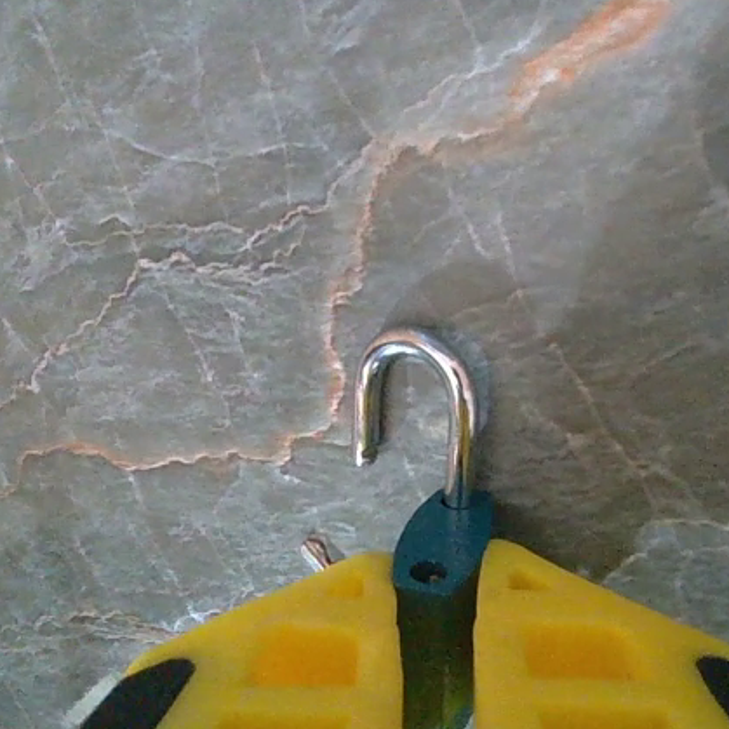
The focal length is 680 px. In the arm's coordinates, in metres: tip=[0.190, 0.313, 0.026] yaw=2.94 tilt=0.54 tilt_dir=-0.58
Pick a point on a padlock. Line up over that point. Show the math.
Padlock: at (446, 524)
Where the gripper would land: (444, 582)
Offset right in the picture: about -0.002 m
Offset up in the picture: about 0.008 m
Picture right, in the arm's axes = (cos(yaw), sin(yaw)) = (cos(2.94), sin(2.94)) = (-0.980, 0.200)
Picture up, in the arm's axes = (-sin(yaw), cos(yaw)) = (-0.200, -0.980)
Move = offset right * picture right + offset up * picture up = -0.002 * (-0.980, 0.200) + 0.008 * (-0.200, -0.980) = (0.000, -0.008) m
Target = tip + move = (0.190, 0.313) + (0.000, -0.008) = (0.190, 0.305) m
Length of the move = sqrt(0.000^2 + (-0.008)^2) = 0.008 m
Lined up before the move (within 0.02 m)? 0.008 < 0.02, so yes
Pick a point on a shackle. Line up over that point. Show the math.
Shackle: at (418, 394)
Where the gripper would land: (444, 582)
Offset right in the picture: about -0.011 m
Offset up in the picture: about 0.022 m
Picture right, in the arm's axes = (cos(yaw), sin(yaw)) = (cos(2.94), sin(2.94)) = (-0.980, 0.200)
Picture up, in the arm's axes = (-sin(yaw), cos(yaw)) = (-0.200, -0.980)
Move = offset right * picture right + offset up * picture up = -0.011 * (-0.980, 0.200) + 0.022 * (-0.200, -0.980) = (0.006, -0.024) m
Target = tip + move = (0.190, 0.313) + (0.006, -0.024) = (0.196, 0.289) m
Length of the move = sqrt(0.006^2 + (-0.024)^2) = 0.025 m
Lined up before the move (within 0.02 m)? 0.025 >= 0.02, so no
